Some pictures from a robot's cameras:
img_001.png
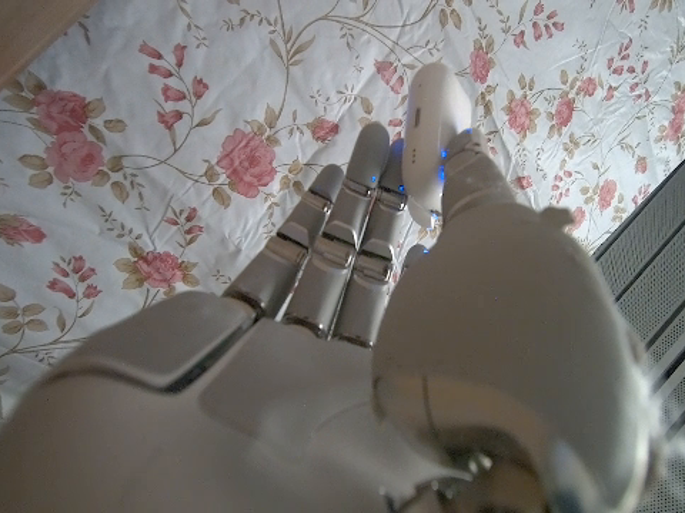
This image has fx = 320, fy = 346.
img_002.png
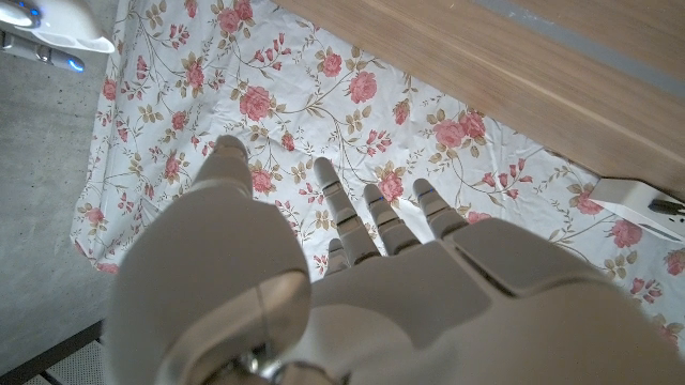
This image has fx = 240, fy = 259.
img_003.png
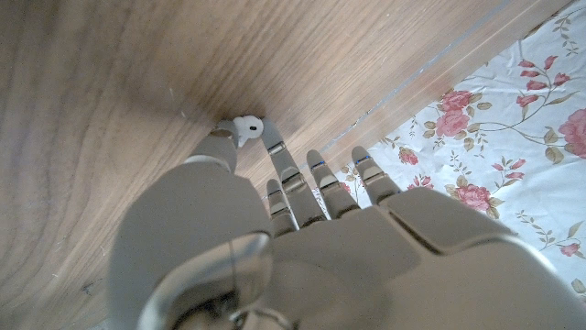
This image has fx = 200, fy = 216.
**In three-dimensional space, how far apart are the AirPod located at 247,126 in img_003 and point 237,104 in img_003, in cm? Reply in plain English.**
Looks like 1.5 centimeters.

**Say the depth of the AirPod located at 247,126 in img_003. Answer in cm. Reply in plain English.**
Looks like 14.9 centimeters.

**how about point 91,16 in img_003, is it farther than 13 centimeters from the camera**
no

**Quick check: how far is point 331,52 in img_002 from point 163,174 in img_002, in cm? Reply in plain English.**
About 58.3 centimeters.

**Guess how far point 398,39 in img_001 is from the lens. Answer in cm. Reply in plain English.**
That's 47.7 centimeters.

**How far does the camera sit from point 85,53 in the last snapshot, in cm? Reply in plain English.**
It's roughly 7.5 centimeters from the lens.

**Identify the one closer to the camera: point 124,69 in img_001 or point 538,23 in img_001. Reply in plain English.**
Pretty sure it's point 124,69 in img_001.

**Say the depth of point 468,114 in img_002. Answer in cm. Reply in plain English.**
That's 49.0 centimeters.

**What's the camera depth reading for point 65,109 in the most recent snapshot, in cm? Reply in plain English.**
Maybe 8.7 centimeters.

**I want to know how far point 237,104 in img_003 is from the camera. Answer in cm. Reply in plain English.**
Close to 14.0 centimeters.

